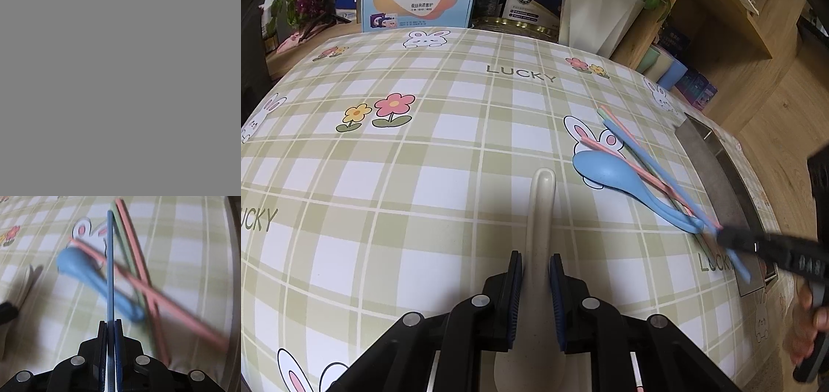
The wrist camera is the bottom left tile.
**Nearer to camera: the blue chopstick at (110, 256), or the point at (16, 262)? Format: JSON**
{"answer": "blue chopstick at (110, 256)"}

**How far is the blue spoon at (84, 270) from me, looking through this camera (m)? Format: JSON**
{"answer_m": 0.187}

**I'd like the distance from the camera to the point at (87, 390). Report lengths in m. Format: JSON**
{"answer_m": 0.066}

